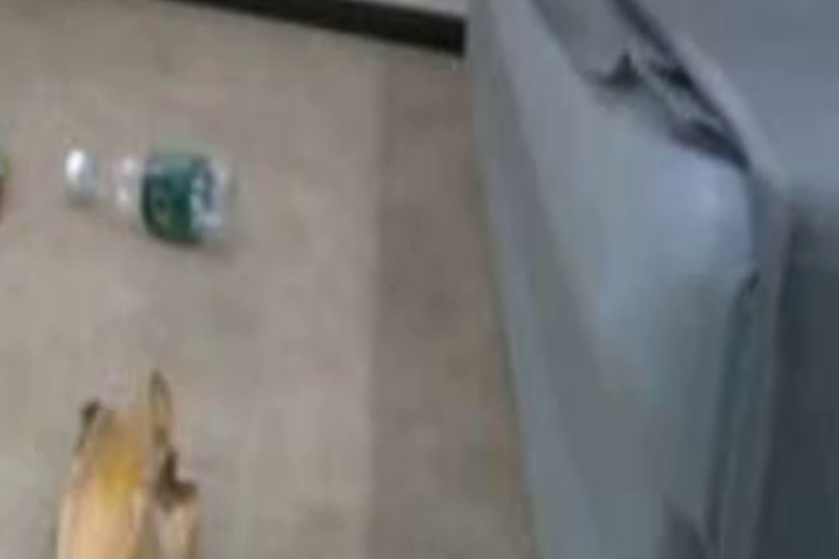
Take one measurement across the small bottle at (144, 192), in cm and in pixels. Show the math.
Actual span: about 17.2 cm
Endpoints: (66, 183), (230, 203)
Apparent span = sqrt((230 - 66)^2 + (203 - 183)^2) = 165 px
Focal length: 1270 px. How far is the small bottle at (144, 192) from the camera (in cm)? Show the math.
Depth = focal length * actual span / apparent span = 1270 * 17.2 / 165 = 132.4 cm
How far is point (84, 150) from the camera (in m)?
1.437
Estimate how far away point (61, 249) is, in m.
1.214
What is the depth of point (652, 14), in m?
0.745
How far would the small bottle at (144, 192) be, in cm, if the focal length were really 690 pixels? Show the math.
Depth = focal length * actual span / apparent span = 690 * 17.2 / 165 = 71.9 cm
